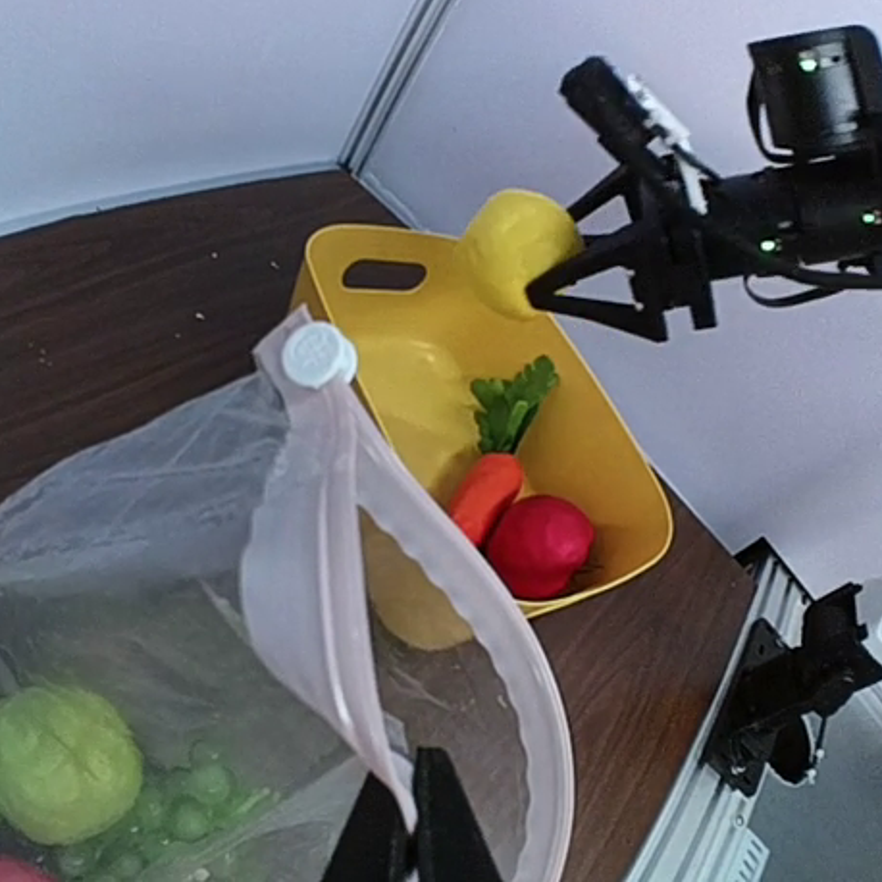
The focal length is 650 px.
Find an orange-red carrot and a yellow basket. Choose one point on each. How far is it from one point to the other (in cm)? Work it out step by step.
Orange-red carrot: pixel (493, 482), depth ~ 47.6 cm
Yellow basket: pixel (424, 341), depth ~ 58.6 cm
Gap in the image plane ~ 13.0 cm
Depth gap = 58.6 - 47.6 = 11.0 cm
Total distance = sqrt(gap in the image plane**2 + depth gap**2) = sqrt(13.0**2 + 11.0**2) = 17.0 cm
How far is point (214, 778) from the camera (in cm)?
23.4
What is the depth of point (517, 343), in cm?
54.2
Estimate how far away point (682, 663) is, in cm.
50.9
